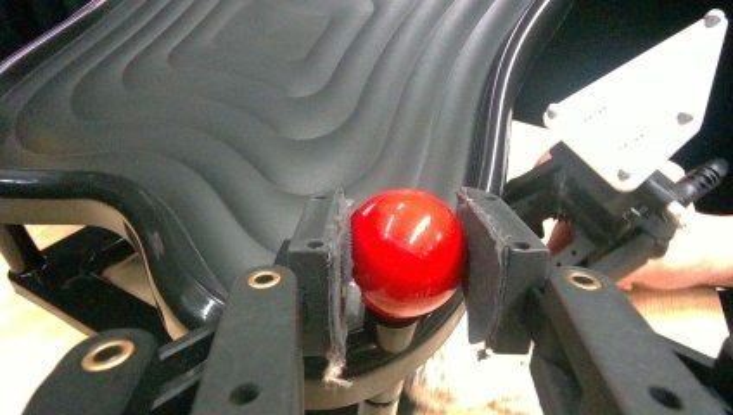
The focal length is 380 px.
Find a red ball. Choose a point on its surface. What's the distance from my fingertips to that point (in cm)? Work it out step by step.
Where the fingertips would meet: pixel (400, 214), depth ≈ 11.2 cm
Red ball: pixel (407, 255), depth ≈ 9.0 cm
Forward = object depth - fingertip depth = 9.0 - 11.2 = -2.2 cm
Right of the fingertips ≈ 0.0 cm
Down from the fingertips ≈ 0.9 cm
Distance = √(forward² + right² + down²) = √((-2.2)² + 0.0² + 0.9²) = 2.4 cm
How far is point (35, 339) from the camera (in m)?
0.217
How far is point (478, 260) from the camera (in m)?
0.090
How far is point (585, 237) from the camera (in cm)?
19.7
